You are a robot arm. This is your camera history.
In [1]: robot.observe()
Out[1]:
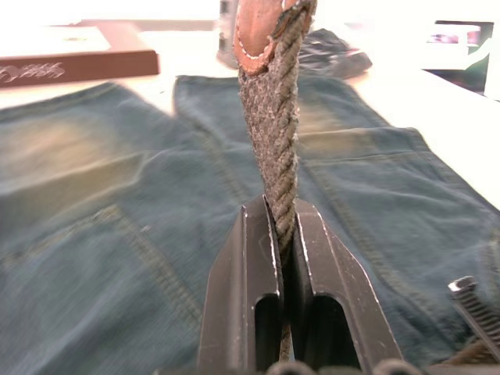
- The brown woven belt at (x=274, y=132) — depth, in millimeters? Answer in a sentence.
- Along the camera's viewing axis, the brown woven belt at (x=274, y=132) is 69 millimeters out.
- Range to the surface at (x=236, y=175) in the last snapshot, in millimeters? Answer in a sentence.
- The surface at (x=236, y=175) in the last snapshot sits 272 millimeters from the camera.
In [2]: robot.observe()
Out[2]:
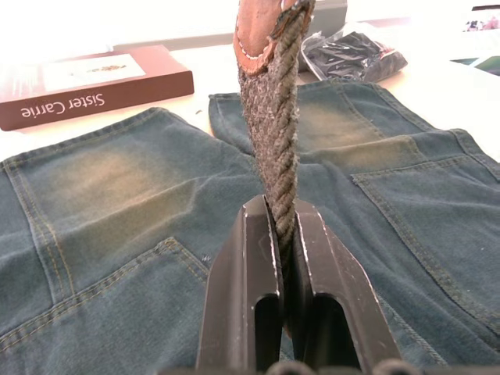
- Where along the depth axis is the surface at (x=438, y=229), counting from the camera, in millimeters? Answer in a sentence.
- From the viewpoint of this photo, the surface at (x=438, y=229) is 251 millimeters away.
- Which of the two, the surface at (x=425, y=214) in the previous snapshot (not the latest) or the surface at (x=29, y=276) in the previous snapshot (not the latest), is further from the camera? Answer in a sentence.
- Looking at the surface at (x=425, y=214) in the previous snapshot (not the latest) and the surface at (x=29, y=276) in the previous snapshot (not the latest), the one further back is the surface at (x=425, y=214) in the previous snapshot (not the latest).
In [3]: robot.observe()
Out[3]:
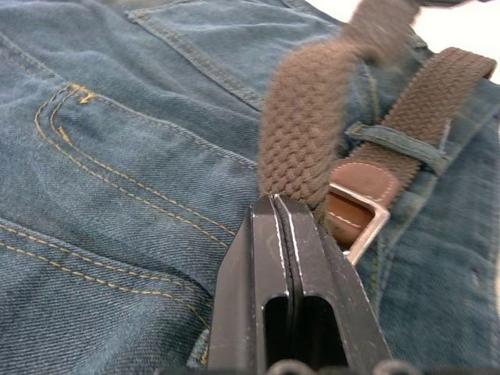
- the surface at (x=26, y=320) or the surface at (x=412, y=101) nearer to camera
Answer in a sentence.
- The surface at (x=26, y=320) and the surface at (x=412, y=101) differ in depth, and the closer of them is the surface at (x=26, y=320).
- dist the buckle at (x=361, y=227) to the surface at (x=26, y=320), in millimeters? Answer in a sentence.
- As the crow flies, the buckle at (x=361, y=227) to the surface at (x=26, y=320) is 106 millimeters.
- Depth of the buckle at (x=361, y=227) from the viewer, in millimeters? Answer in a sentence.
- The z-distance from the camera to the buckle at (x=361, y=227) is 99 millimeters.
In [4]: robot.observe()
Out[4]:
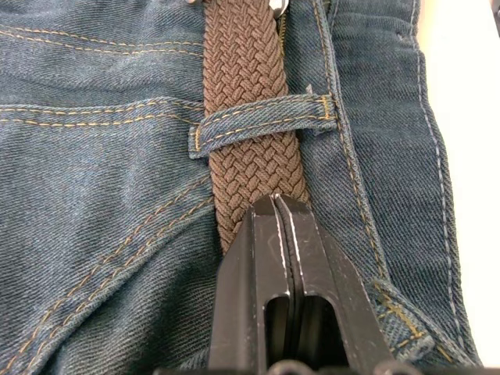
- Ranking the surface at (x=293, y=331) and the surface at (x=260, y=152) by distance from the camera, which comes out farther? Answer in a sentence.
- As for the surface at (x=293, y=331) and the surface at (x=260, y=152), the farther away is the surface at (x=260, y=152).
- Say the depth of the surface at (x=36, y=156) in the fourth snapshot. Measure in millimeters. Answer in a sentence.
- The surface at (x=36, y=156) in the fourth snapshot appears at a camera distance of 106 millimeters.
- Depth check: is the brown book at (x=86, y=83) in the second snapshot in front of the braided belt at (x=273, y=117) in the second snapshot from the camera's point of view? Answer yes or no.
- No
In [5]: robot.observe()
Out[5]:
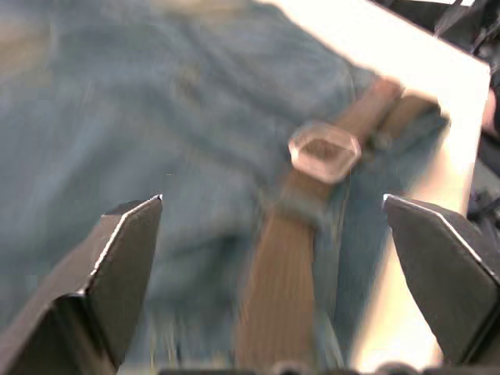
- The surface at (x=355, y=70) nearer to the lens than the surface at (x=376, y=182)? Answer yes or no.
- No
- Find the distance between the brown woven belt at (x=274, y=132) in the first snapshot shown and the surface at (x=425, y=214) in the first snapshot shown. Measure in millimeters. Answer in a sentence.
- The estimated distance from the surface at (x=425, y=214) in the first snapshot shown to the brown woven belt at (x=274, y=132) in the first snapshot shown is 252 millimeters.
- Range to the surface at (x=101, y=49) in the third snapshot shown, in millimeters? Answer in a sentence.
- From the lens, the surface at (x=101, y=49) in the third snapshot shown is about 186 millimeters away.
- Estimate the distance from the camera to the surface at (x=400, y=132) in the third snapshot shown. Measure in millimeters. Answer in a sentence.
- From the lens, the surface at (x=400, y=132) in the third snapshot shown is about 152 millimeters away.
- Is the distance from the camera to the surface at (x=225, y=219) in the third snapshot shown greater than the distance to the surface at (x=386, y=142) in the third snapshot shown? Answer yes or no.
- No
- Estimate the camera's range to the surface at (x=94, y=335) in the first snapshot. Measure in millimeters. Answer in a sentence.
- The z-distance from the camera to the surface at (x=94, y=335) in the first snapshot is 160 millimeters.
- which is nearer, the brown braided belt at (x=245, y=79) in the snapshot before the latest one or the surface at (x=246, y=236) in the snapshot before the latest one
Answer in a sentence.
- Looking at the brown braided belt at (x=245, y=79) in the snapshot before the latest one and the surface at (x=246, y=236) in the snapshot before the latest one, what sits nearer the lens is the surface at (x=246, y=236) in the snapshot before the latest one.
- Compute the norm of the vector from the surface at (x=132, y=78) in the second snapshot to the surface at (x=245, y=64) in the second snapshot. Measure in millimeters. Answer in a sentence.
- Taking depth into account, the surface at (x=132, y=78) in the second snapshot and the surface at (x=245, y=64) in the second snapshot are 398 millimeters apart.
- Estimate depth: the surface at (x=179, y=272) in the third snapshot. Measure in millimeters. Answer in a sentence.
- Along the camera's viewing axis, the surface at (x=179, y=272) in the third snapshot is 104 millimeters out.
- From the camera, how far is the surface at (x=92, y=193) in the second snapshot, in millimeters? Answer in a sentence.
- The surface at (x=92, y=193) in the second snapshot is at a depth of 284 millimeters.
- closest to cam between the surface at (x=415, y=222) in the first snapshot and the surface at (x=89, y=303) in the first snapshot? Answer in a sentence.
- Comparing how far the surface at (x=415, y=222) in the first snapshot and the surface at (x=89, y=303) in the first snapshot are from the camera, the nearer is the surface at (x=89, y=303) in the first snapshot.
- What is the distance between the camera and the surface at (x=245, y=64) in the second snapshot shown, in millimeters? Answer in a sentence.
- Relative to the camera, the surface at (x=245, y=64) in the second snapshot shown sits at a depth of 76 millimeters.
